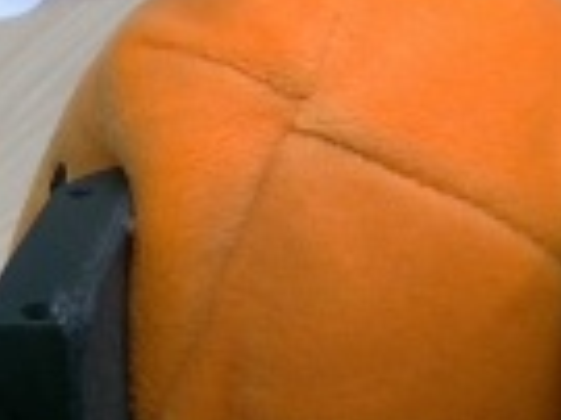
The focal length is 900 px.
Q: How far off is pixel (297, 172) from whoever took this picture? Measure in cm. Answer in JSON.
A: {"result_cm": 8.6}
Q: what depth is pixel (22, 76) at
Measure in cm. Answer in JSON.
A: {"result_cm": 33.2}
Q: Please tell me the depth of pixel (60, 355) as seen from the camera. Measure in cm. Answer in JSON.
A: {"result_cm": 6.9}
Q: How far away does pixel (238, 284) sit from the point where this was shot? Measure in cm. Answer in JSON.
A: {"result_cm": 8.6}
Q: how far is pixel (238, 284) from pixel (367, 376) in real life
Measure in cm. Answer in JSON.
A: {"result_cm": 1.5}
Q: How far off is pixel (272, 114) from whoever took this picture? Measure in cm. Answer in JSON.
A: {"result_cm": 8.9}
Q: distance camera pixel (367, 376)
Measure in cm. Answer in JSON.
A: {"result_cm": 8.4}
Q: Pixel (446, 172) — depth? Measure in cm. Answer in JSON.
A: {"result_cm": 8.6}
